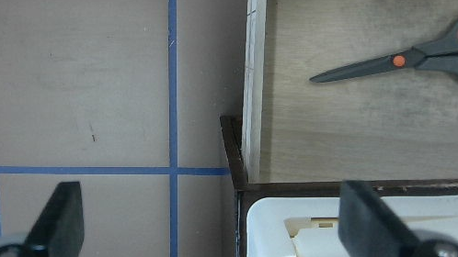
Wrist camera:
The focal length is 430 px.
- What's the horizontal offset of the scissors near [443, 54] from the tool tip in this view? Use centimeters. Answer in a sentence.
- In the left-right direction, the scissors near [443, 54] is displaced from the claw by 22.3 cm to the right.
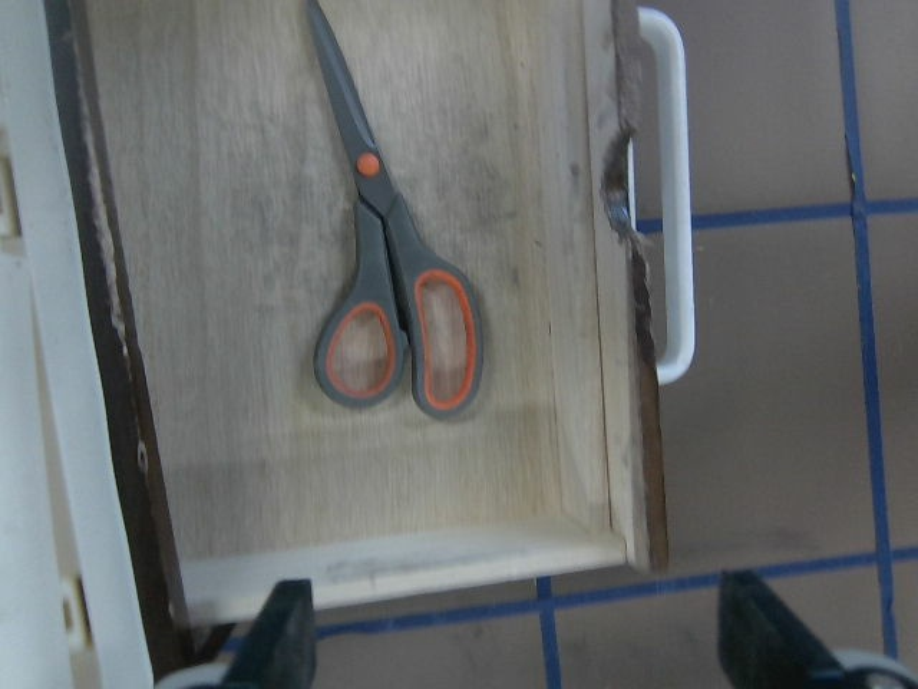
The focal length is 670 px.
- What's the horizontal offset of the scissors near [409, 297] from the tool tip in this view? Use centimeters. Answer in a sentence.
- In the left-right direction, the scissors near [409, 297] is displaced from the claw by 3.7 cm to the left.
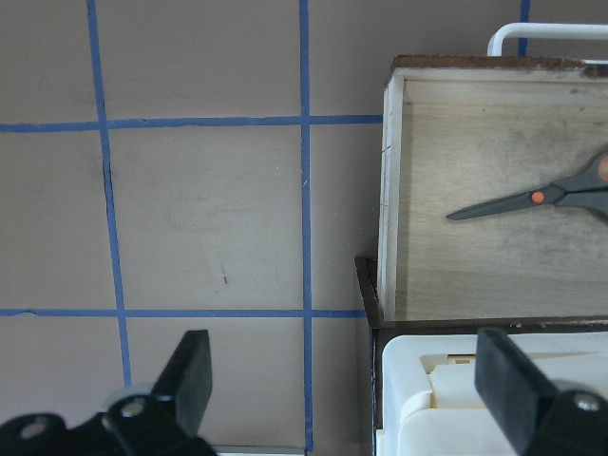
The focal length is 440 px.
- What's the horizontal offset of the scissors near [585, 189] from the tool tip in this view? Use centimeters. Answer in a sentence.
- In the left-right direction, the scissors near [585, 189] is displaced from the claw by 22.5 cm to the right.
